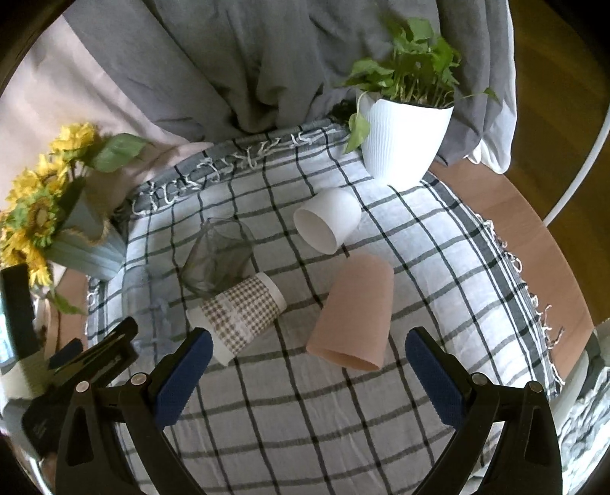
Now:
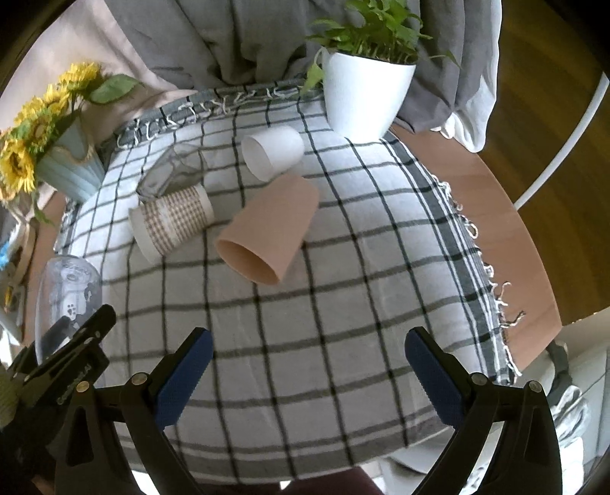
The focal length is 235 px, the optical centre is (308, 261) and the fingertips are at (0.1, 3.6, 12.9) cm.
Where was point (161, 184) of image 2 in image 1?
[205, 265]
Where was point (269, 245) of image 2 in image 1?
[365, 341]
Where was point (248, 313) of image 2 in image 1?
[343, 396]
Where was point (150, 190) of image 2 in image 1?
[195, 275]
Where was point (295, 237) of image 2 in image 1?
[385, 325]
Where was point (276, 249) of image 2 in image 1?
[373, 343]
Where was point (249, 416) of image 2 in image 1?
[356, 480]
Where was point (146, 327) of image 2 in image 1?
[231, 424]
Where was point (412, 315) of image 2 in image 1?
[481, 363]
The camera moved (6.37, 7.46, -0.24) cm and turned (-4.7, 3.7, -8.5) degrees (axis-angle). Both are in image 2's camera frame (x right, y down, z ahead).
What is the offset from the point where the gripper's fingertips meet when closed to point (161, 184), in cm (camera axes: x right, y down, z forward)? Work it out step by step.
In image 1: (205, 265)
Lens distortion: too large to triangulate
Estimated depth ≈ 25.3 cm
Right of the camera ≈ -19.3 cm
Down from the camera ≈ -10.2 cm
From the fingertips = (right, down, depth) - fingertips = (-19.3, -10.2, 25.3) - (0.1, 3.6, 12.9) = (-19.4, -13.8, 12.4) cm
Is that point where the fingertips would close? no
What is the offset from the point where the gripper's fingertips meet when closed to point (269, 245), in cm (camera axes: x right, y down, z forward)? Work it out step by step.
In image 1: (365, 341)
Lens distortion: too large to triangulate
Estimated depth ≈ 19.1 cm
Right of the camera = (x - centre x) × depth / focal length = (269 - 308) × 19.1 / 235 = -3.2 cm
Down from the camera = (y - centre y) × depth / focal length = (245 - 261) × 19.1 / 235 = -1.3 cm
From the fingertips = (right, down, depth) - fingertips = (-3.2, -1.3, 19.1) - (0.1, 3.6, 12.9) = (-3.3, -4.9, 6.2) cm
Is that point where the fingertips would close? no
